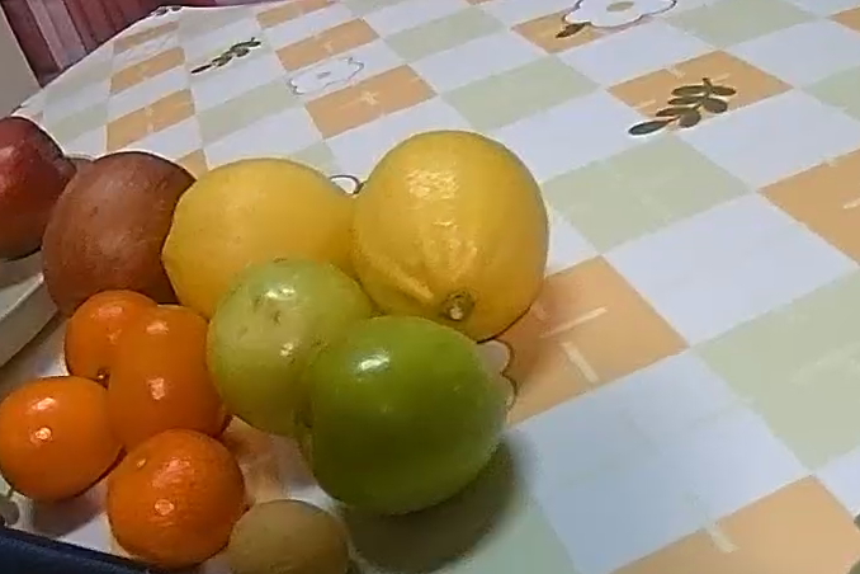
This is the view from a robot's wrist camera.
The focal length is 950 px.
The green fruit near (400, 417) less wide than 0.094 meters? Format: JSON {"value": true}
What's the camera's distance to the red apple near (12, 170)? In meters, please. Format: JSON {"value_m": 0.350}
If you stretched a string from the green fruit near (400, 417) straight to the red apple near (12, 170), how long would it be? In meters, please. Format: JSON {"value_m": 0.271}
